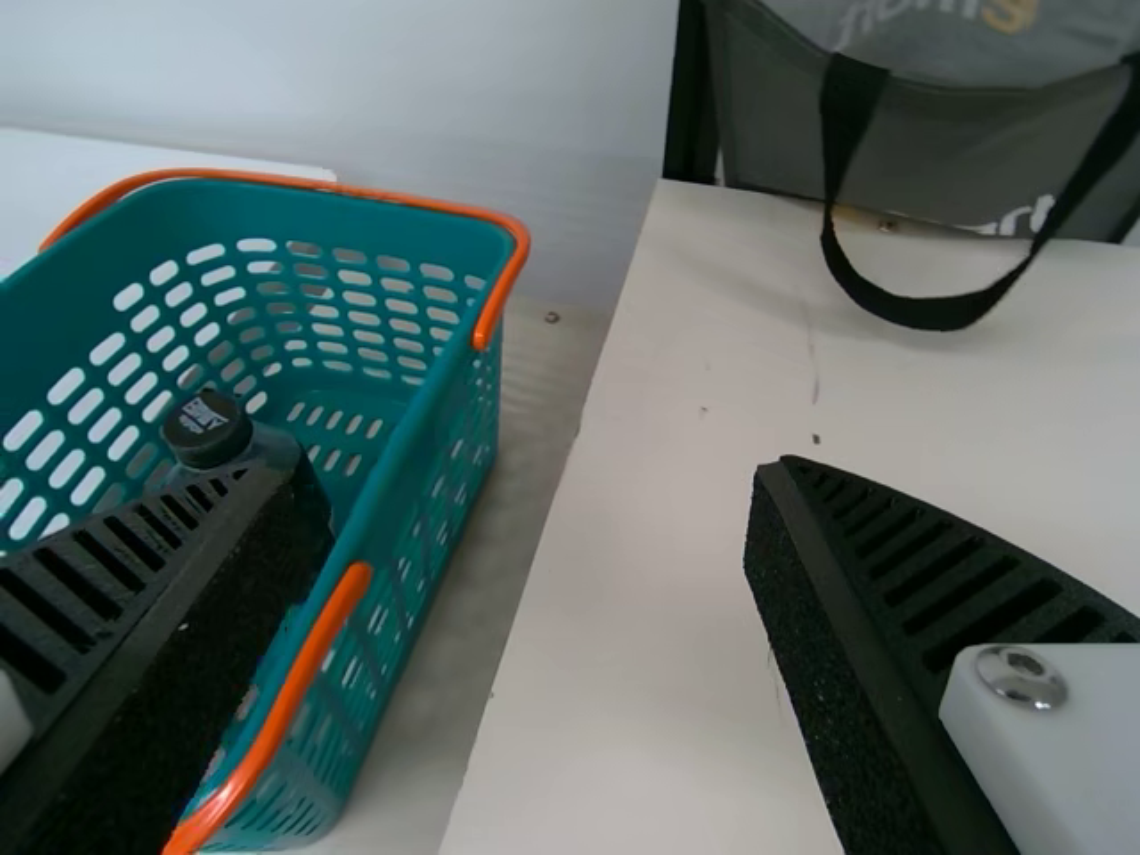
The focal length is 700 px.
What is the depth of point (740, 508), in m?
0.35
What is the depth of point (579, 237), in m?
0.80
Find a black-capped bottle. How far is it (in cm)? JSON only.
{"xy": [207, 430], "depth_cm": 35.2}
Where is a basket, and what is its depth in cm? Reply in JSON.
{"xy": [453, 430], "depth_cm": 37.4}
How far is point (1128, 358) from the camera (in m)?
0.41
